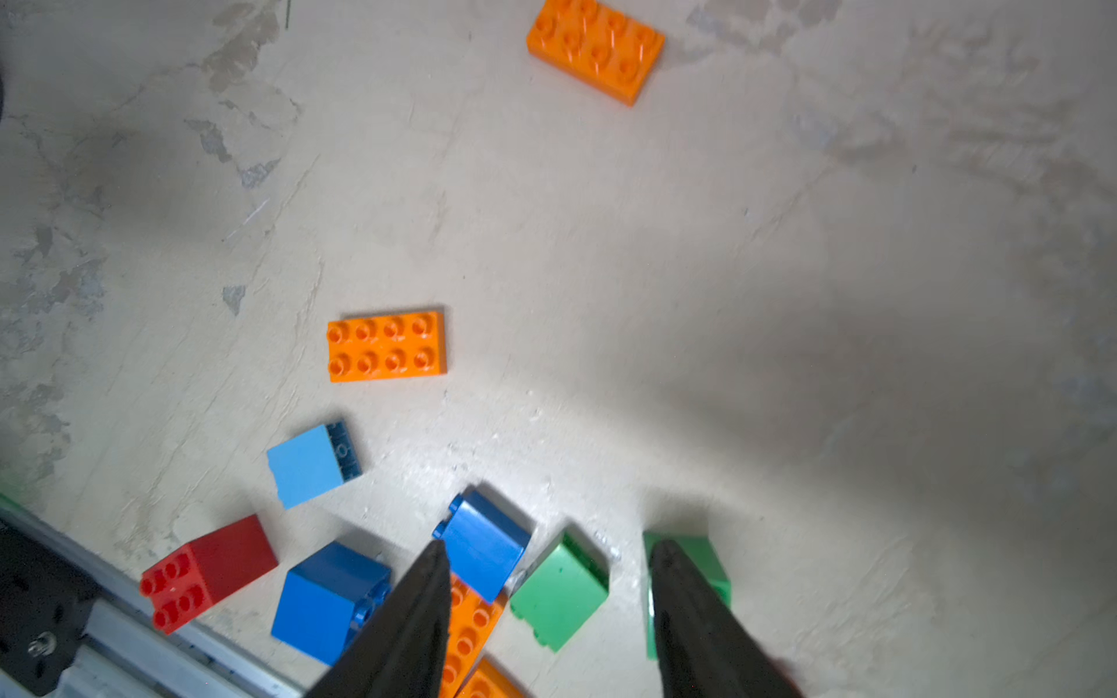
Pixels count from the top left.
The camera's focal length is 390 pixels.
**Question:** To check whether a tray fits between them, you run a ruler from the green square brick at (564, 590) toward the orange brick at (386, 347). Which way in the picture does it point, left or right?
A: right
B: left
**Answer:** B: left

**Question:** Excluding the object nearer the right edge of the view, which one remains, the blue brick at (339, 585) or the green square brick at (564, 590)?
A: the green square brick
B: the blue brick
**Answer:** B: the blue brick

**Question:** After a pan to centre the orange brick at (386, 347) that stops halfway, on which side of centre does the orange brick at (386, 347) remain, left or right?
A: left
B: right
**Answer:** A: left

